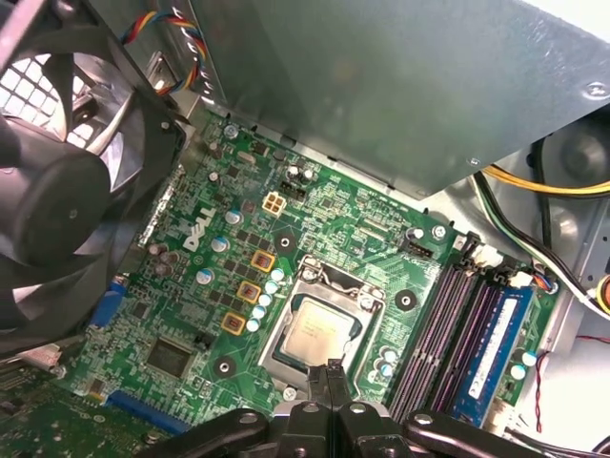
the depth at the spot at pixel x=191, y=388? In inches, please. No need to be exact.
8 in
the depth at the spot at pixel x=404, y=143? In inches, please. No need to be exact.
7 in
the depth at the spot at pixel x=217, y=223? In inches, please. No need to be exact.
8 in
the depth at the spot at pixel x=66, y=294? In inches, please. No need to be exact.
6 in
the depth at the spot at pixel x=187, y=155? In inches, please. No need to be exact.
8 in
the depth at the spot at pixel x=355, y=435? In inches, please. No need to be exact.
4 in
